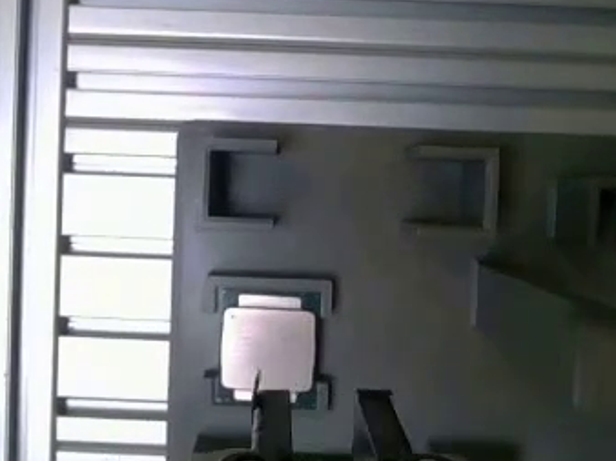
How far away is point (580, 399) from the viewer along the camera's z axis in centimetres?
21.2

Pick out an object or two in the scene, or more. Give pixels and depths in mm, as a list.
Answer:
- cpu (266, 345): 328 mm

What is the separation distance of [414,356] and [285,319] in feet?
0.218

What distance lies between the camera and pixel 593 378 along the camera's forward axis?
0.690 ft

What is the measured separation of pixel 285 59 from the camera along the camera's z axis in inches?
13.35

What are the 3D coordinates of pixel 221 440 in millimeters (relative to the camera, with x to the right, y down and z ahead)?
(-41, 98, 341)

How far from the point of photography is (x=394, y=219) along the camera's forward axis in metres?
0.341

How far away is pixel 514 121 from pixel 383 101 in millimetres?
63

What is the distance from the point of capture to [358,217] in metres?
0.340

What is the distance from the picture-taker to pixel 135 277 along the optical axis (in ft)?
1.130

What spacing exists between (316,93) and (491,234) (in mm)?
105

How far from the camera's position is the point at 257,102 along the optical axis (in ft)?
1.115

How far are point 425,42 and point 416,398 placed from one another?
16.9 cm

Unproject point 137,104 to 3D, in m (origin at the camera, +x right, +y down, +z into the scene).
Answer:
(-0.081, -0.060, 0.338)

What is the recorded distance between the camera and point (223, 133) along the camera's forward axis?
1.098ft
